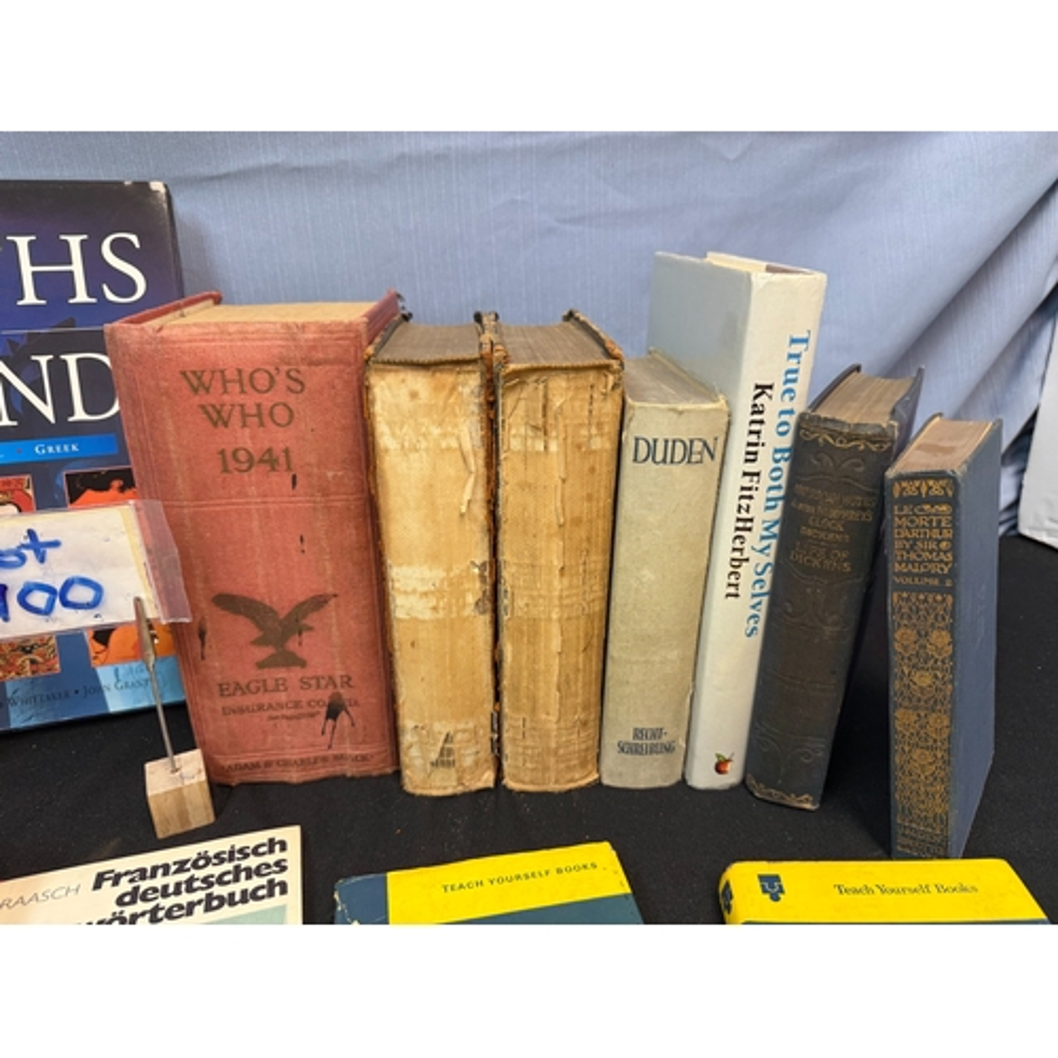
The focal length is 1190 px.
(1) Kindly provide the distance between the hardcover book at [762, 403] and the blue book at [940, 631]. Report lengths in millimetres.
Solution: My estimate is 118 mm.
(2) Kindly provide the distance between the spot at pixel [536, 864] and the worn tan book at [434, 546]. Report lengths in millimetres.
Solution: My estimate is 141 mm.
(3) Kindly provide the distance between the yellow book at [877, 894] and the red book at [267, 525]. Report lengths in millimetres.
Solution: My estimate is 298 mm.
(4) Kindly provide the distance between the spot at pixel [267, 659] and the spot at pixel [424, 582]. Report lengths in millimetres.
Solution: My estimate is 85 mm.
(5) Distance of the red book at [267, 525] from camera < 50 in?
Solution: Yes.
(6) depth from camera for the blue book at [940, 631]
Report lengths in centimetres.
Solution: About 48.6 cm from the camera.
